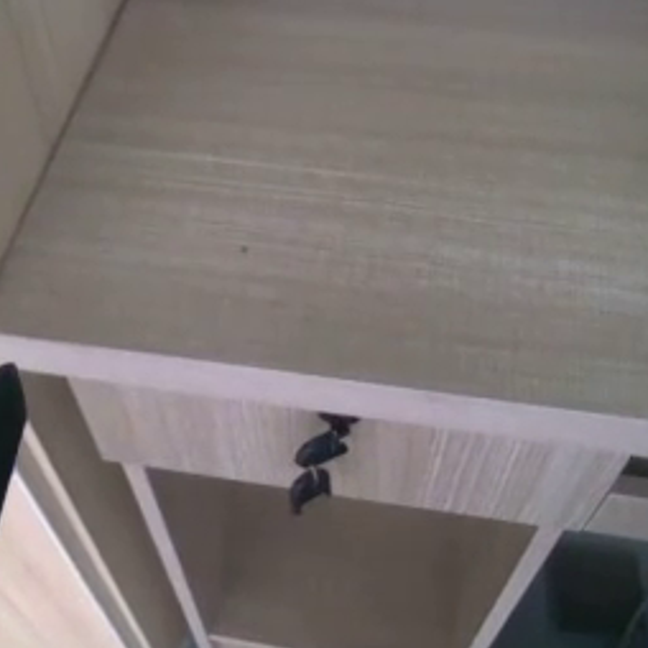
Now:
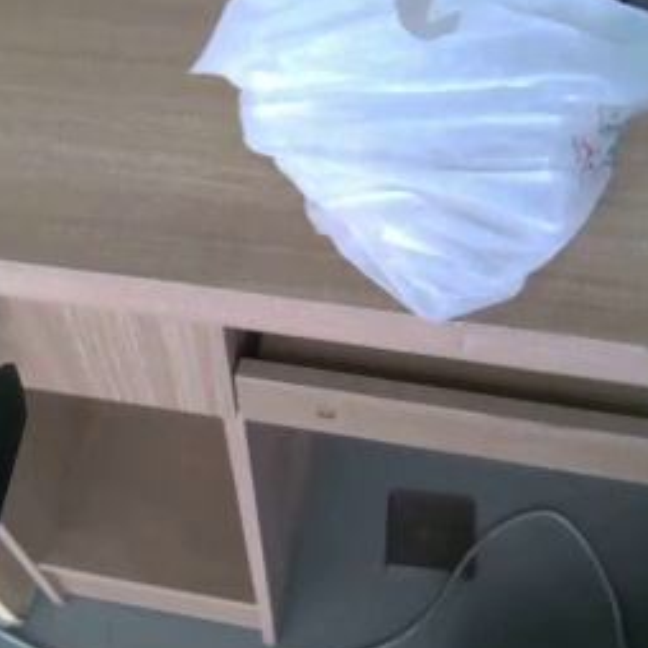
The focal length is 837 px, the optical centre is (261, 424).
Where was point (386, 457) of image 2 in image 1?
hidden
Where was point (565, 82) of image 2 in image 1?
out of view
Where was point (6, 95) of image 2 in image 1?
[358, 186]
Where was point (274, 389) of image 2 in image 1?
[646, 506]
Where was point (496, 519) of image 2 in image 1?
out of view
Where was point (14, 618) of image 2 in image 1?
out of view
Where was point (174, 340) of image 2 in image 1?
[562, 463]
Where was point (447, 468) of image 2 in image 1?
hidden
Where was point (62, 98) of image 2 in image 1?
[424, 190]
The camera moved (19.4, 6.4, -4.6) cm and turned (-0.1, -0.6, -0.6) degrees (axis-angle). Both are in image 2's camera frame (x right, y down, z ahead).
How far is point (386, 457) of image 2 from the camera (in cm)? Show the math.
In image 1: hidden, so can't triangulate
Depth ≈ 108.5 cm
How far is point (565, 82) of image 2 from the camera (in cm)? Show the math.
In image 1: out of view, so can't triangulate
Depth ≈ 31.8 cm
